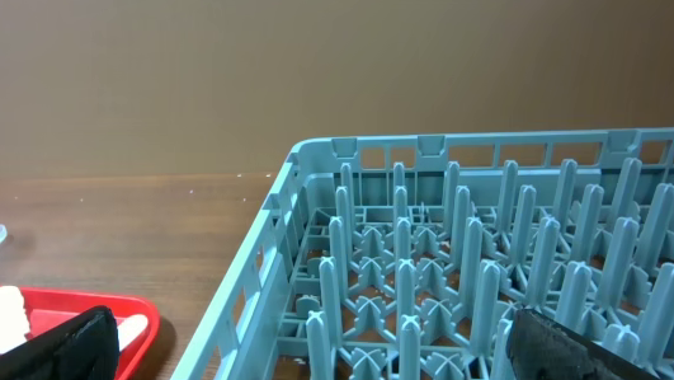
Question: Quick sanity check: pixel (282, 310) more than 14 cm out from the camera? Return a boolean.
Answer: True

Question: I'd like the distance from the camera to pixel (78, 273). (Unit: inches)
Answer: It's about 17.1 in away.

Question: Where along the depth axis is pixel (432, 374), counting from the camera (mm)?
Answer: It's roughly 283 mm from the lens.

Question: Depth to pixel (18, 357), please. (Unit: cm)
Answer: Approximately 6.5 cm.

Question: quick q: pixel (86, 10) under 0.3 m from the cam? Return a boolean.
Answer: False

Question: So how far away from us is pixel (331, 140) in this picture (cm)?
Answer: About 46.2 cm.

